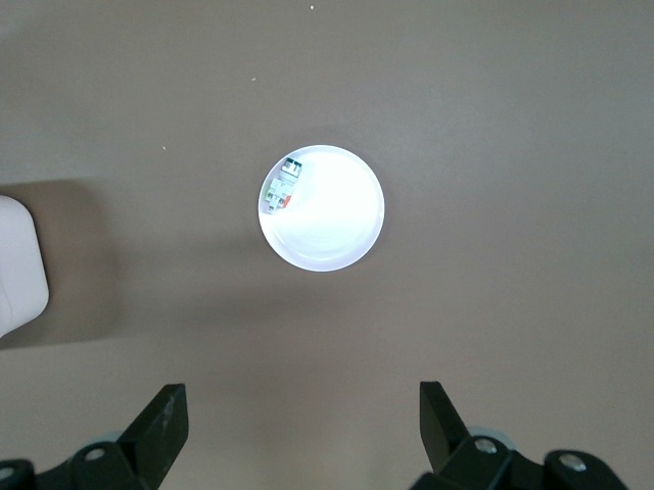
I'm teleoperating. How do I nudge the gripper in its own frame to get to the plate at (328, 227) (inches)? No need to be exact. Digits only. Use signs: + is right and down and forward.
=> (+1, -2, +17)
